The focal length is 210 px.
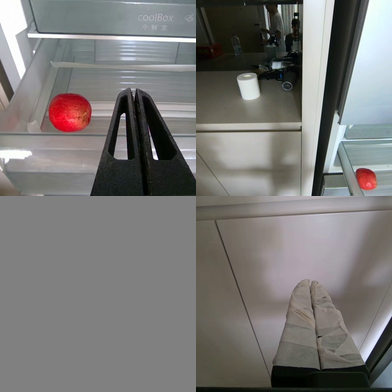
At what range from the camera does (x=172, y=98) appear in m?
0.516

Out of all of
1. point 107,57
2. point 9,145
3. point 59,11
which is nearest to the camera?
point 9,145

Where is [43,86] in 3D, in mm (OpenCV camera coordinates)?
(-125, -25, 499)

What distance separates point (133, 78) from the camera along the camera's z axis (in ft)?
1.842

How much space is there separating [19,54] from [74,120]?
194 millimetres

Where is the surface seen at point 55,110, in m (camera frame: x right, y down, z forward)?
(-0.086, 0.025, 0.435)

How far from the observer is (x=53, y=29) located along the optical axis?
1.467ft

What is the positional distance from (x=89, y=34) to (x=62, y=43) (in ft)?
0.426

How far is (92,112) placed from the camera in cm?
48.9

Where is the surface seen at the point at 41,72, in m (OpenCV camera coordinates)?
(-0.130, -0.058, 0.499)

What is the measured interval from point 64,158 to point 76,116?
13.6 centimetres

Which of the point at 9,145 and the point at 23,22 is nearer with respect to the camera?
the point at 9,145

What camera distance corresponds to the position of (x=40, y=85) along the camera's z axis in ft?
1.599

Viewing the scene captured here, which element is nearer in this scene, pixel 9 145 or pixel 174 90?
pixel 9 145

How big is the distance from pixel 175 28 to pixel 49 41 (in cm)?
29.5

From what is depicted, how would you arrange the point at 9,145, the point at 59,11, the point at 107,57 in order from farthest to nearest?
the point at 107,57 → the point at 59,11 → the point at 9,145

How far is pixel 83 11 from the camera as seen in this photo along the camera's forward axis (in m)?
0.421

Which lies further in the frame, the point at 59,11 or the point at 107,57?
the point at 107,57

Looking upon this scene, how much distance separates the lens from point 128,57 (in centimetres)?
58.7

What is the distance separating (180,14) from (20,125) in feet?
1.235

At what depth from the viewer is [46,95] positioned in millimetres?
491

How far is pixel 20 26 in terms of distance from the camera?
446 mm

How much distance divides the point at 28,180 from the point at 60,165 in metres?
0.074
